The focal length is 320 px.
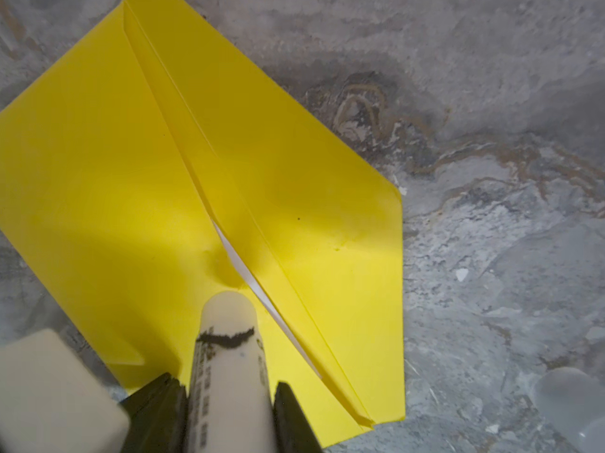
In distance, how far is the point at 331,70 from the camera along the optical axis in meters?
0.130

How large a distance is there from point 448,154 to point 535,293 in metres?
0.074

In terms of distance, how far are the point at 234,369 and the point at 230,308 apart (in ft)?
0.091

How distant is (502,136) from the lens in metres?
0.148

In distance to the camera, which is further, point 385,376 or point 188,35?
point 385,376

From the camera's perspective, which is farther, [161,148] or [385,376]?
[385,376]

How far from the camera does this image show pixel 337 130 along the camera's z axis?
0.451ft

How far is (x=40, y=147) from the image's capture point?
0.117 meters

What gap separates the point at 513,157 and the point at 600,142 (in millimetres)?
30

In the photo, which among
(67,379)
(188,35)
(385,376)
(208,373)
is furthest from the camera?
(385,376)

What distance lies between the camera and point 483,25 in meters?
0.134

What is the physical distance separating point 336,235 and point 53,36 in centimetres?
14.2

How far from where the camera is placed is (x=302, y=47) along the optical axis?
12.6 cm

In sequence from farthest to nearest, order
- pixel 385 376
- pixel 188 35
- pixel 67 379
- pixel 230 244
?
pixel 385 376 → pixel 230 244 → pixel 188 35 → pixel 67 379

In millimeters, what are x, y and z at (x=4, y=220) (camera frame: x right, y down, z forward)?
(-141, -3, 124)

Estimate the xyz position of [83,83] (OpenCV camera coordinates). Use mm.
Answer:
(-89, -55, 112)

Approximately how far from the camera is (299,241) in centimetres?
14.6

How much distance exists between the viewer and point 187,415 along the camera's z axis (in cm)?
7.9

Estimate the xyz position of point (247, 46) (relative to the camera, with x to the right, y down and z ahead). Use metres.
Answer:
(-0.022, -0.067, 0.122)

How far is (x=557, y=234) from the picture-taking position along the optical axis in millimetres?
163

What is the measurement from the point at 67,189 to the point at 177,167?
5.2 cm

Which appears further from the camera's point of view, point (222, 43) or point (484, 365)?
point (484, 365)

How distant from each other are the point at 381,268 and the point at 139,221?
11.2cm
